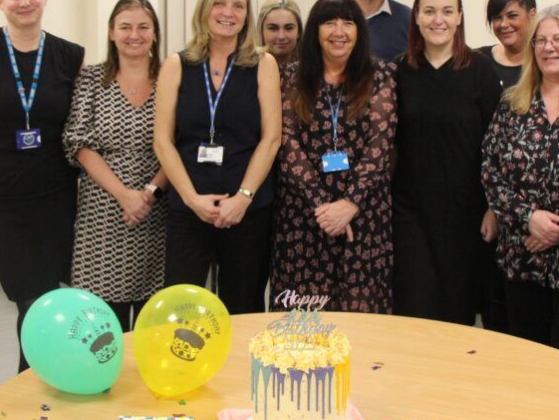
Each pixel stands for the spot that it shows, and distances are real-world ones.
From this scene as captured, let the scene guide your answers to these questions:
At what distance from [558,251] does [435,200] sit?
50 cm

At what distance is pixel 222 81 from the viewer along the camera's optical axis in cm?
330

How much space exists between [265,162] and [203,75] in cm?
39

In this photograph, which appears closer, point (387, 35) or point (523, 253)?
point (523, 253)

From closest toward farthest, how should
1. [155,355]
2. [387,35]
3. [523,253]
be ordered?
[155,355]
[523,253]
[387,35]

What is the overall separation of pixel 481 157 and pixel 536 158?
307 millimetres

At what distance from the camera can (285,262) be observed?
135 inches

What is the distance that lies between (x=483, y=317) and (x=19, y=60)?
85.6 inches

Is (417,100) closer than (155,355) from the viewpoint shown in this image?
No

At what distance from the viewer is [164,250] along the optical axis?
348 cm

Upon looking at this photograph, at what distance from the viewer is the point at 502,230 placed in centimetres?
327

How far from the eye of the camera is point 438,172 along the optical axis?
334 centimetres

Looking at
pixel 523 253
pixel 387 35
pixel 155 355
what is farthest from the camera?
pixel 387 35

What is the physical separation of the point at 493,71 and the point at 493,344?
137 cm

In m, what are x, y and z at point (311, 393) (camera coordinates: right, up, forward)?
(0.06, -0.35, 1.70)

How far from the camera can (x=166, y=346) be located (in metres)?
1.98

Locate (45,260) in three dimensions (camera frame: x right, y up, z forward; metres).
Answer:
(-0.88, -0.19, 3.43)

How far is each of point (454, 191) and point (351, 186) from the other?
397 mm

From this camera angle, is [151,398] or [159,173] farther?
[159,173]

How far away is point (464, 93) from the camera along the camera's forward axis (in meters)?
3.30

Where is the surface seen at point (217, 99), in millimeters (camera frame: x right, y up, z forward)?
(-224, 402, 3267)

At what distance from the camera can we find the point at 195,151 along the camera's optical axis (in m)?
3.32

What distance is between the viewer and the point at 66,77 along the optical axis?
3399 mm
